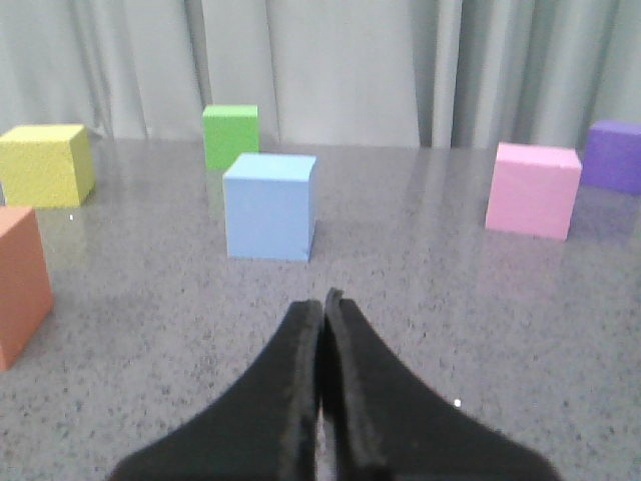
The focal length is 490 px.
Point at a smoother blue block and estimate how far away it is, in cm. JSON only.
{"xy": [270, 215], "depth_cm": 34.6}
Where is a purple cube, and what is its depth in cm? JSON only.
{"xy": [613, 147], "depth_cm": 50.8}
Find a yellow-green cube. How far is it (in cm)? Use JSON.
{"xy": [45, 159], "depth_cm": 43.0}
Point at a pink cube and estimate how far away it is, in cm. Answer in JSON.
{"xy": [535, 180], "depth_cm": 38.9}
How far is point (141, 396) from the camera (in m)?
0.230
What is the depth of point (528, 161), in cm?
39.0
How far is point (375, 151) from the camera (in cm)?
65.9
